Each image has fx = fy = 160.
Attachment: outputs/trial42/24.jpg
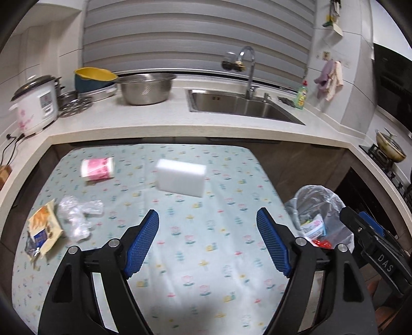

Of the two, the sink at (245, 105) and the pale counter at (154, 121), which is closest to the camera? pale counter
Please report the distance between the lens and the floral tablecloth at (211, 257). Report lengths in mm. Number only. 237
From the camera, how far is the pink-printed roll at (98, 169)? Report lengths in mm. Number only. 319
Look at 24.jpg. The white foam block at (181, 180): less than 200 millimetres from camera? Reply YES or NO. NO
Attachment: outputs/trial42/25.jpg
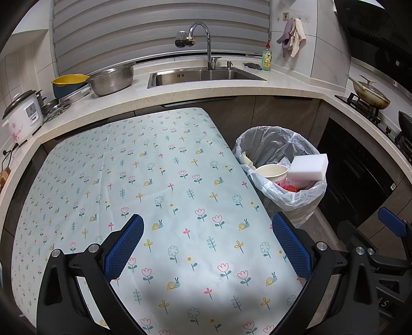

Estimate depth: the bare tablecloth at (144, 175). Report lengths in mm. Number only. 312
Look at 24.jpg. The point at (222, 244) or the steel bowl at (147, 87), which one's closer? point at (222, 244)
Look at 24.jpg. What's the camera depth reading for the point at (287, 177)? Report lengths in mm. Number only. 747
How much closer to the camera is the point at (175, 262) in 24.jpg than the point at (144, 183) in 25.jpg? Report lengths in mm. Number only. 72
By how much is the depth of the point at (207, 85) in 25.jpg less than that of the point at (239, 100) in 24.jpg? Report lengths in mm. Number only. 364
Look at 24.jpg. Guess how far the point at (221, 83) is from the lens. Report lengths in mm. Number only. 919
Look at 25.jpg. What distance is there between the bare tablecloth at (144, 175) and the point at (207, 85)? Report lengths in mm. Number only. 432
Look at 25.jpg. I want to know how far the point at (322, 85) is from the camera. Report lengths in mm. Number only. 782
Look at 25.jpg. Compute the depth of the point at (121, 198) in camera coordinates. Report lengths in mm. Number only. 270
